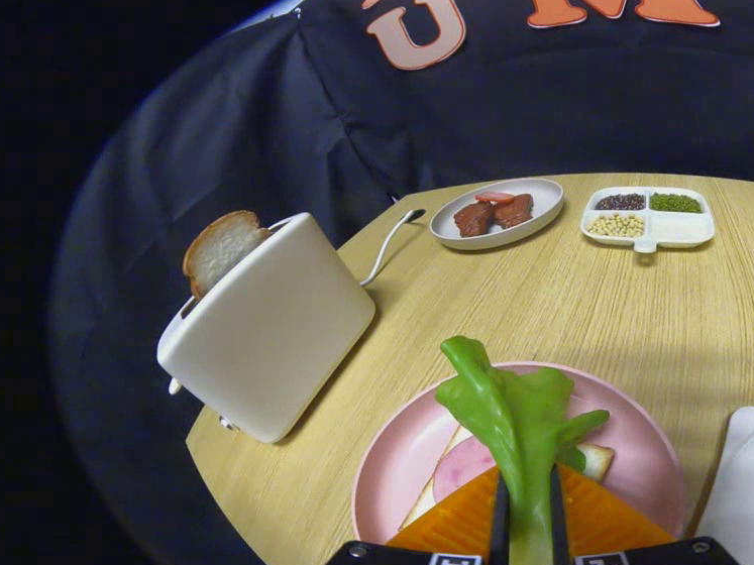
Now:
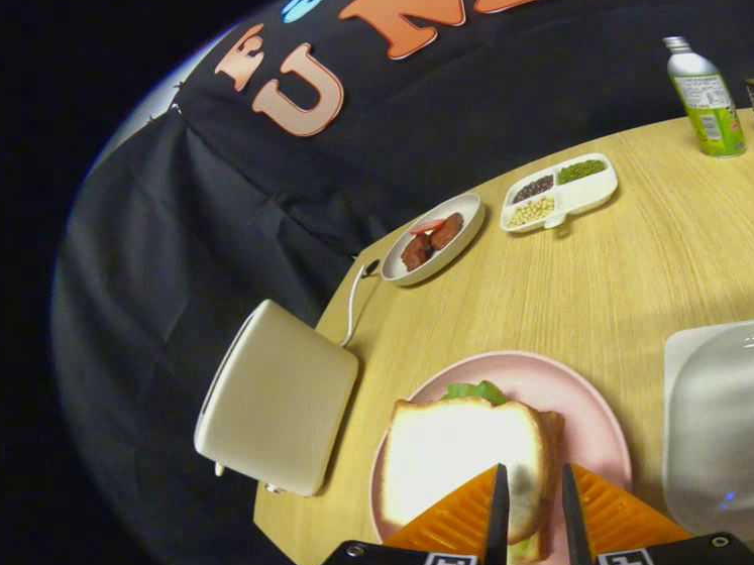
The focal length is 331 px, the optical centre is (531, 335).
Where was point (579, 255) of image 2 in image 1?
[659, 291]
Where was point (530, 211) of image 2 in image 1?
[615, 224]
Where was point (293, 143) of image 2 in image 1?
[387, 73]
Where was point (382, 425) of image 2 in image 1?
[387, 391]
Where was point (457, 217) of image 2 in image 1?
[528, 199]
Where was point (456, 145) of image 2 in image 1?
[552, 128]
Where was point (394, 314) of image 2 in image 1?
[430, 273]
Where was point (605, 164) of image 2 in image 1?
[702, 207]
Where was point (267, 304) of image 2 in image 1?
[305, 218]
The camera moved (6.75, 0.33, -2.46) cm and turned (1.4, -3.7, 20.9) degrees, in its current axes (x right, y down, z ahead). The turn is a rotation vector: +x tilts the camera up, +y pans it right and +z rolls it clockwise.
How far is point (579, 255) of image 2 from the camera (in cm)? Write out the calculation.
Same point in image 1: (659, 291)
Lens distortion: too large to triangulate
Depth by eye ≈ 30.6 cm
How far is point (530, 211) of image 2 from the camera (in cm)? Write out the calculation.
Same point in image 1: (615, 224)
Lens distortion: too large to triangulate
Depth by eye ≈ 38.3 cm
